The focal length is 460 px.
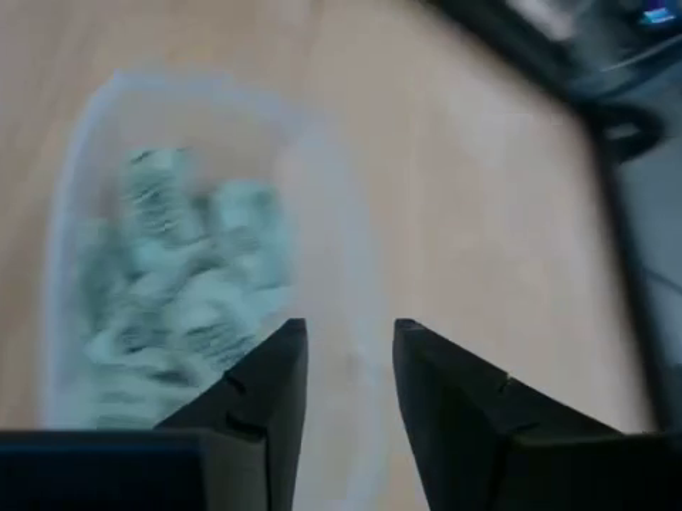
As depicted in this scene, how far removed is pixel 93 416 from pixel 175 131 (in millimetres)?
118

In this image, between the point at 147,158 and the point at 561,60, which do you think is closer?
the point at 147,158

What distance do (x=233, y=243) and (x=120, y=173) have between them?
0.051 meters

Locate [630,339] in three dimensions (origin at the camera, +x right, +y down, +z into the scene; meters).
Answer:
(0.213, 0.063, 0.356)

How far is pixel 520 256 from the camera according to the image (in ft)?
1.027

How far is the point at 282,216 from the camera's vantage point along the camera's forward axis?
0.208 meters

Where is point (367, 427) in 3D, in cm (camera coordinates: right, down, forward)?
(1.1, 7.3, 19.4)

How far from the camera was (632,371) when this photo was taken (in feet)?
1.121

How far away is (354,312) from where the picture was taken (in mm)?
213

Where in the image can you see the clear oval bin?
[74,171]

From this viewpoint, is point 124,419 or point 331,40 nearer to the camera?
point 124,419

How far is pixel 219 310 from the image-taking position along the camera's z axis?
0.168 m

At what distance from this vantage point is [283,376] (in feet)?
0.240

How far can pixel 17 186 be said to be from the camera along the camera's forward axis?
0.482 feet

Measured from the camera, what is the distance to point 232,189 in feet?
0.625

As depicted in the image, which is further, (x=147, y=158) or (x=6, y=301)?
(x=147, y=158)

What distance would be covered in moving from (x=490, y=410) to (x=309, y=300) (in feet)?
0.459

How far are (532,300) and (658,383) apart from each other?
4.81 inches
